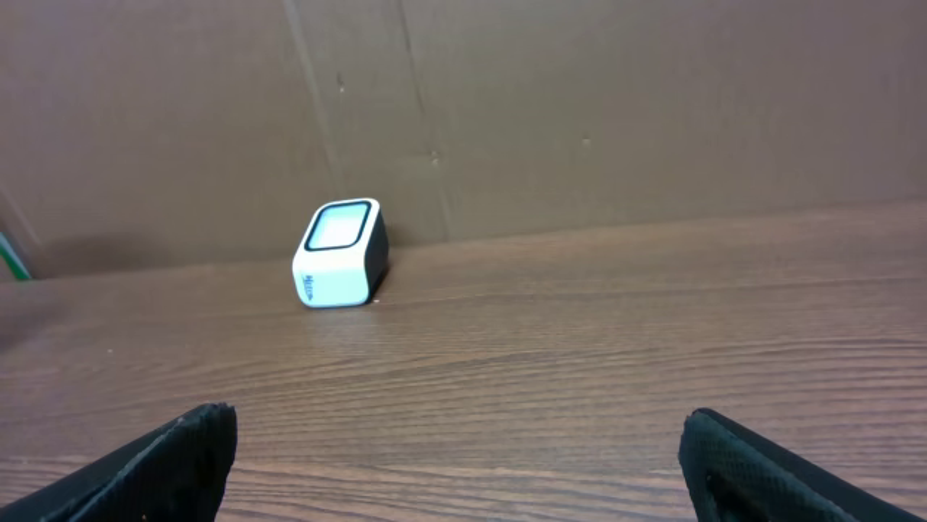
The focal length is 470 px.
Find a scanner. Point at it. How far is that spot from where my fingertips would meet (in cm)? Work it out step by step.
Where the fingertips would meet: pixel (458, 431), depth ~ 9.5 cm
Scanner: pixel (341, 257), depth ~ 52.3 cm
Forward = object depth - fingertip depth = 52.3 - 9.5 = 42.8 cm
Right of the fingertips ~ -13.1 cm
Down from the fingertips ~ -3.7 cm
Straight-line distance = sqrt(forward**2 + right**2 + down**2) = sqrt(42.8**2 + (-13.1)**2 + (-3.7)**2) = 44.9 cm
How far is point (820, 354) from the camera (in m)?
0.342
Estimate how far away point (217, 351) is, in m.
0.504
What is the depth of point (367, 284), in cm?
52.8
